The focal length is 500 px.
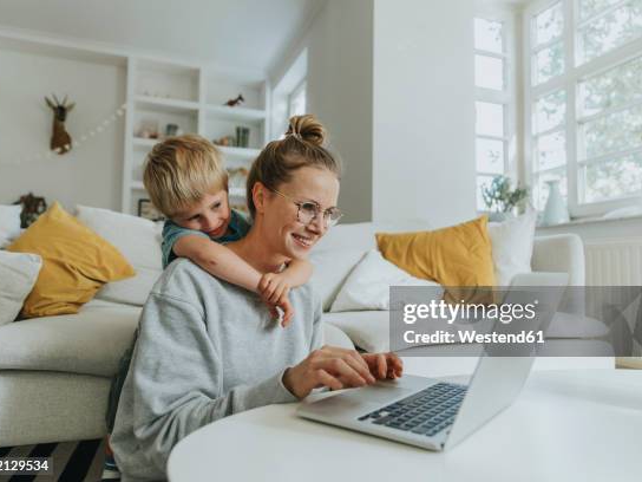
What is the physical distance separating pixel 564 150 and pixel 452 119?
0.96 metres

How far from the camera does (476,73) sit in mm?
4498

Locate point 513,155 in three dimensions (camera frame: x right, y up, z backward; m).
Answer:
(1.71, 0.76, -4.44)

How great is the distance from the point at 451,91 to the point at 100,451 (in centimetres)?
333

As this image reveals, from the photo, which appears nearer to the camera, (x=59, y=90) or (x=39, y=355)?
(x=39, y=355)

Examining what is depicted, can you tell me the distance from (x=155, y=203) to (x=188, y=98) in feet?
16.5

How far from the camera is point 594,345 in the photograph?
6.66 feet

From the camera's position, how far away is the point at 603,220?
3190 mm

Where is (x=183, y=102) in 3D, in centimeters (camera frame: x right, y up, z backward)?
(-147, 148, -538)

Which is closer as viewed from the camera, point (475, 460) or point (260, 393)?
point (475, 460)

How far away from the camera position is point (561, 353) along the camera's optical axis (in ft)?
6.56

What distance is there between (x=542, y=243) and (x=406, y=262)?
671mm

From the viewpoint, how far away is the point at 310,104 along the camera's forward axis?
4837mm

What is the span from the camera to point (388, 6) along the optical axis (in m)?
3.68

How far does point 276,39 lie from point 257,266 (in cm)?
463

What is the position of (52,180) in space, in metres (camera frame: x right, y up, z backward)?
(-2.77, 0.63, -5.21)

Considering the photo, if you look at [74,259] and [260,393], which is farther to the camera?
[74,259]

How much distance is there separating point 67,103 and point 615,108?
5083 millimetres

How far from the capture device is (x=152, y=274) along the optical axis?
220cm

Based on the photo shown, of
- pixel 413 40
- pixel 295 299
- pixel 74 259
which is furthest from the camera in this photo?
pixel 413 40

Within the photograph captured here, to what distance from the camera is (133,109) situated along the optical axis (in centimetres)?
526

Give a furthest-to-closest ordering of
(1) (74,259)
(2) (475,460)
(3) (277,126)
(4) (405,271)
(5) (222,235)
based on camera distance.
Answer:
(3) (277,126) > (4) (405,271) > (1) (74,259) > (5) (222,235) > (2) (475,460)

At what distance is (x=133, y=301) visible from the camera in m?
2.11
